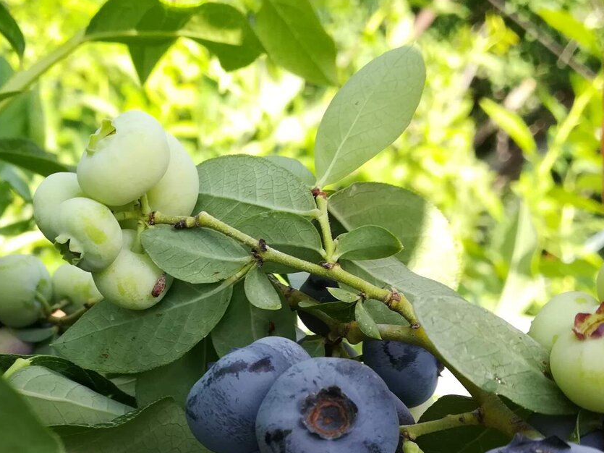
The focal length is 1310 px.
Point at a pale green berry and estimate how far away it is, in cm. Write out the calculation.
Pixel: (124, 159)
Endpoints: (90, 196), (157, 121)
Size in pixels = sqrt((157 - 90)**2 + (196 - 121)**2) = 101 px
Actual size ~ 1.2 cm
Distance from the camera = focal length * actual size / size in pixels = 1310 * 1.2 / 101 = 15.6 cm
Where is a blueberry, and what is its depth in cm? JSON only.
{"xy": [328, 426], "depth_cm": 14.2}
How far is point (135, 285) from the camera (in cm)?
16.4
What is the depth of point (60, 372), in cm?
17.3
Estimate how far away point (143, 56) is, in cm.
24.1
